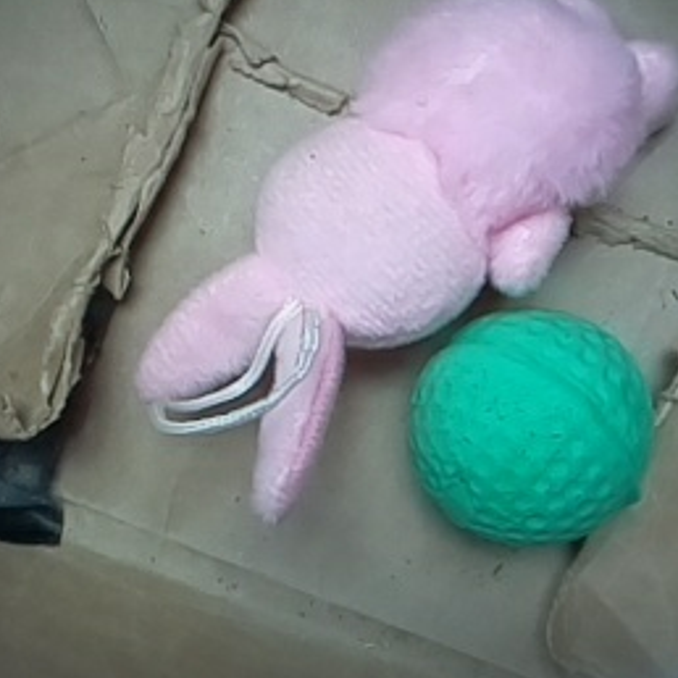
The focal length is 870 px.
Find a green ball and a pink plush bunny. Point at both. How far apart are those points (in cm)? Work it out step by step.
Green ball: pixel (532, 406), depth ≈ 13.0 cm
Pink plush bunny: pixel (503, 109), depth ≈ 12.2 cm
Difference across the image ≈ 4.2 cm
Depth difference = 13.0 - 12.2 = 0.8 cm
Distance = √(difference across the image² + depth difference²) = √(4.2² + 0.8²) = 4.3 cm
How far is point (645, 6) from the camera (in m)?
0.154
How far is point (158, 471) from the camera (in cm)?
16.9
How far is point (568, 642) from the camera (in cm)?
16.3
